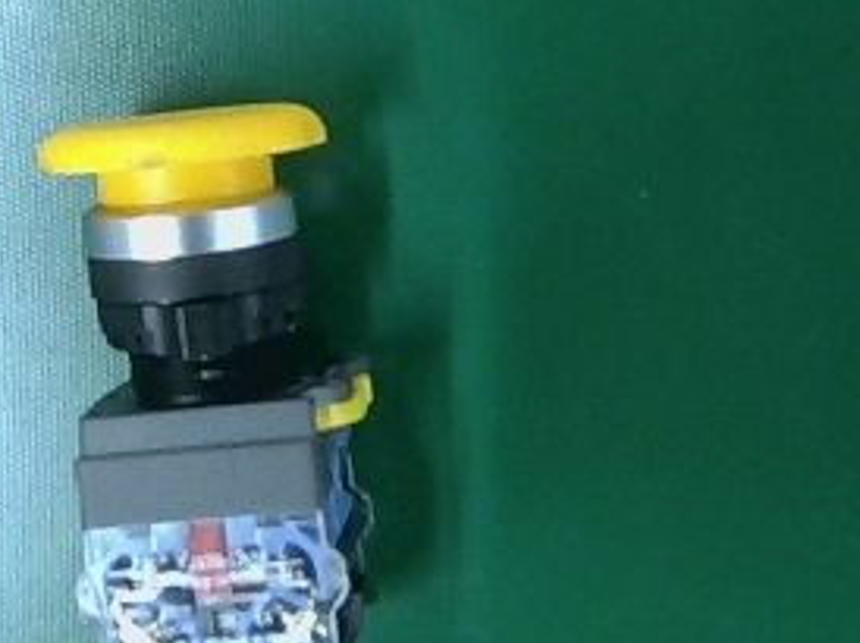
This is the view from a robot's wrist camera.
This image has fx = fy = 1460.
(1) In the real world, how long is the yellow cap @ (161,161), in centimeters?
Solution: 3.4
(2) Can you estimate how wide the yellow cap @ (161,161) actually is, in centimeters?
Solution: 1.3
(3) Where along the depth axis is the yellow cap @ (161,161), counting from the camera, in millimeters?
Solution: 195
